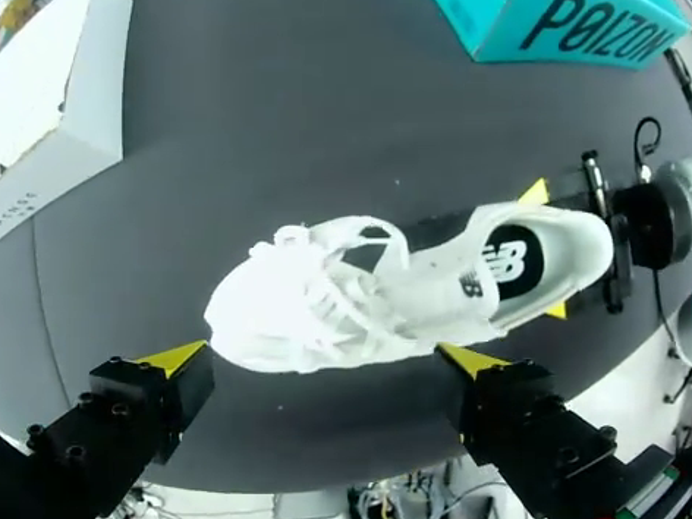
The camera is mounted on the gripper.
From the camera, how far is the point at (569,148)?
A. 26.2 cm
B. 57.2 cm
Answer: A
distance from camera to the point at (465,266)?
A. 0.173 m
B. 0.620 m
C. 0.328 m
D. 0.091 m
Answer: A
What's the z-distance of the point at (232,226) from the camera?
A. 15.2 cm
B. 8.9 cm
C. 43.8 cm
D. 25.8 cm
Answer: D
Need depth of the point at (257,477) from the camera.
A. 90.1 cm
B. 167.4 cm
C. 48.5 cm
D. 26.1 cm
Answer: D
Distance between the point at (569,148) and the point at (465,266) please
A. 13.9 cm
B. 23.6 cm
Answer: B
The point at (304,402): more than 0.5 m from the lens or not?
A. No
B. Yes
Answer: A
